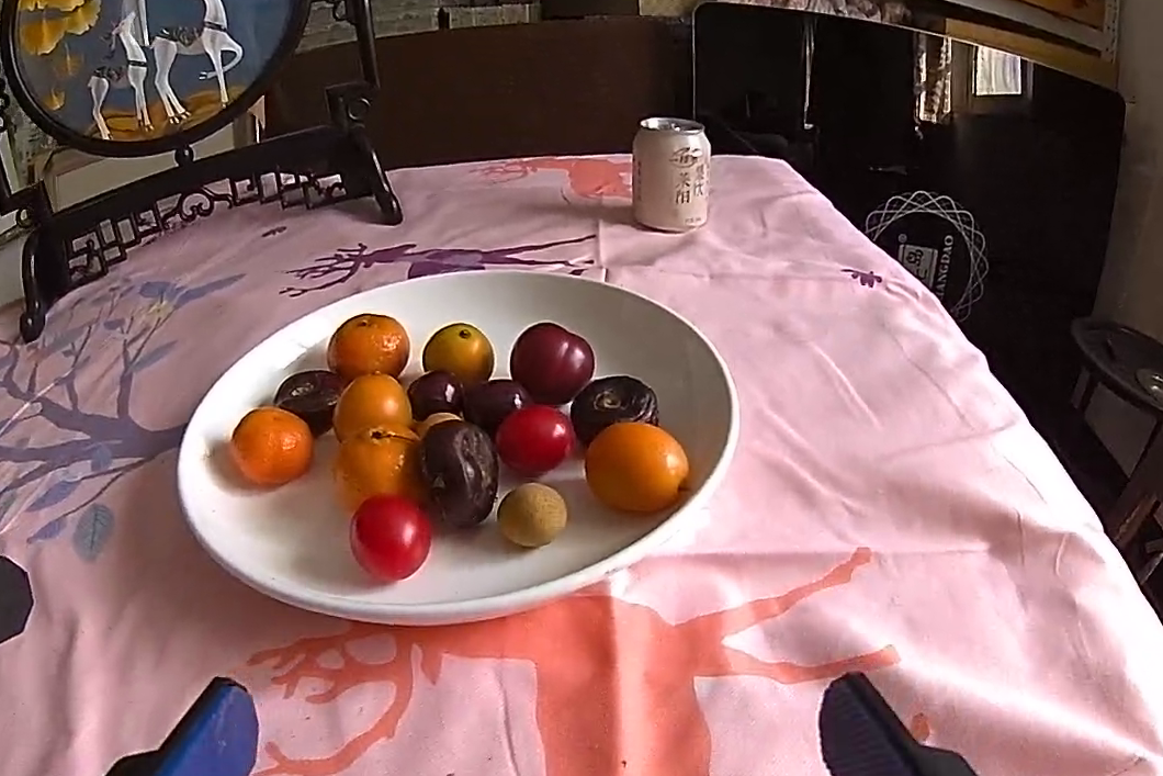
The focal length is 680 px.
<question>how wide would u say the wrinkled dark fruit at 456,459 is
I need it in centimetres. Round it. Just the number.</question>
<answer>3</answer>
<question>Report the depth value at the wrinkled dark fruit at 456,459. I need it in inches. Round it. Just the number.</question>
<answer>10</answer>
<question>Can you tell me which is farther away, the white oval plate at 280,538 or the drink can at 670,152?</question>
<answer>drink can</answer>
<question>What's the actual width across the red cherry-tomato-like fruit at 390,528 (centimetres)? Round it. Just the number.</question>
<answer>3</answer>
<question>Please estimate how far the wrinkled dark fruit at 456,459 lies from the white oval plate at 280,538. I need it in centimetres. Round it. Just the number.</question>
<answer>9</answer>
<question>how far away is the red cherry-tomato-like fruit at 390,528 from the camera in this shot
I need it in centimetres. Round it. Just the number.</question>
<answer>24</answer>
